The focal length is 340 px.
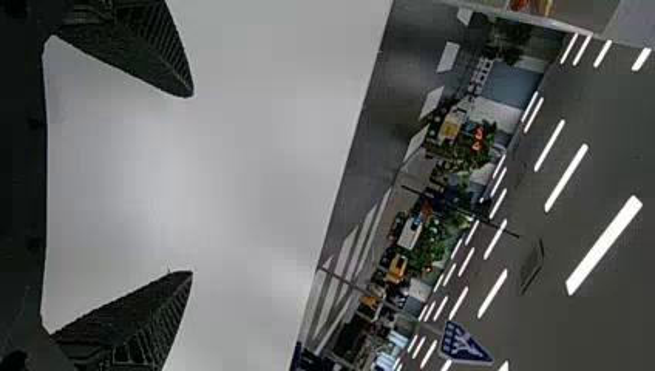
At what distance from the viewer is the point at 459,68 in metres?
8.047

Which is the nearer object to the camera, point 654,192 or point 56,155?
point 56,155

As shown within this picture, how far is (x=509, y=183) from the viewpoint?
367.95 inches

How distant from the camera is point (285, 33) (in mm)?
308

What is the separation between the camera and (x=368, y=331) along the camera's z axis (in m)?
8.476

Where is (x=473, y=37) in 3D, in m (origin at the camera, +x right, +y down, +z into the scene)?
(3.547, -3.560, 8.087)

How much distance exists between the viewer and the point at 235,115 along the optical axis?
0.962 feet

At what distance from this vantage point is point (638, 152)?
3676 mm

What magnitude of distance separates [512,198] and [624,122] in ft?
13.093

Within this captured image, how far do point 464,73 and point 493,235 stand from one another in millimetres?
4355

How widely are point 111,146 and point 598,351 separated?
3944 millimetres

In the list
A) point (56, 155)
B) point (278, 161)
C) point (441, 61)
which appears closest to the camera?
point (56, 155)

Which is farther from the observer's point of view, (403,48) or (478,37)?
(478,37)

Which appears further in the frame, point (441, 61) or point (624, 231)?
point (441, 61)

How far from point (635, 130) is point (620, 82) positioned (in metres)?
1.654

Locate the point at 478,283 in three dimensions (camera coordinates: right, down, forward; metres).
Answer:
(3.383, 2.243, 7.491)

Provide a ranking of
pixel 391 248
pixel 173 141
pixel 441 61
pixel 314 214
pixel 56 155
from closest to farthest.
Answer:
pixel 56 155, pixel 173 141, pixel 314 214, pixel 441 61, pixel 391 248

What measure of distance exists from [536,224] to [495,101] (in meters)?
5.723

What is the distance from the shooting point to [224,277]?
39.5cm

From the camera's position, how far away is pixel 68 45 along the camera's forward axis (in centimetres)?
16.2

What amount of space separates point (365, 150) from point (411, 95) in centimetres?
158.0

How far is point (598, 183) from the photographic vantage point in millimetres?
4233

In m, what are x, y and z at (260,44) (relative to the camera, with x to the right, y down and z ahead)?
(-0.057, -0.119, 0.284)
